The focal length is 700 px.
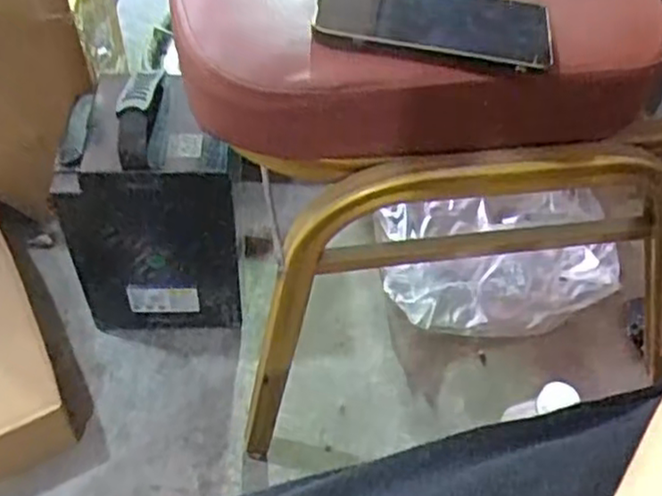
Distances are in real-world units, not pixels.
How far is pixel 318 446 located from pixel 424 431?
0.126m

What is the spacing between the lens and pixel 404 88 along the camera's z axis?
18.42 inches

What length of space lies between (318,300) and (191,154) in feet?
0.988

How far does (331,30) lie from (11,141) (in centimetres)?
52.2

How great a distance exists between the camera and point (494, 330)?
917mm

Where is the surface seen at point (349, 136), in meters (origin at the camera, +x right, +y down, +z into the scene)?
(0.013, -0.078, 0.493)

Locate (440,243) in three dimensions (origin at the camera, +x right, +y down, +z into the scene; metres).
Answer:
(0.089, -0.004, 0.574)

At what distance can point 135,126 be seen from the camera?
646 millimetres

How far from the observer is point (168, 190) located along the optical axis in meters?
0.687

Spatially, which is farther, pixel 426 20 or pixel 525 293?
pixel 525 293

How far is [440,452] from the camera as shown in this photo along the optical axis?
36.9 centimetres

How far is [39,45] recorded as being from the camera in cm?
73.6

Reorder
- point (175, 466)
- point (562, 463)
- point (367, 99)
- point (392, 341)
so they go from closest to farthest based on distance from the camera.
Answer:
point (562, 463), point (367, 99), point (175, 466), point (392, 341)

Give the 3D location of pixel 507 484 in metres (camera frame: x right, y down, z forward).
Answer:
(0.085, 0.115, 0.341)

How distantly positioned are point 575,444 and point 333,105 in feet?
0.837

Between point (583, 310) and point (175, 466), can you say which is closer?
point (175, 466)

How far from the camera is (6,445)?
71.7 centimetres

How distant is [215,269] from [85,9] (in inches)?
12.35

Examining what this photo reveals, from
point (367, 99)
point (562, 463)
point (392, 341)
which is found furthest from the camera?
point (392, 341)

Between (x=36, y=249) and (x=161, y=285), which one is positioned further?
(x=36, y=249)

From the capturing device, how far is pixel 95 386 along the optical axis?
81.4cm

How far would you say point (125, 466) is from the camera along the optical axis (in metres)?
0.762

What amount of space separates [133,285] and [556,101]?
20.10 inches
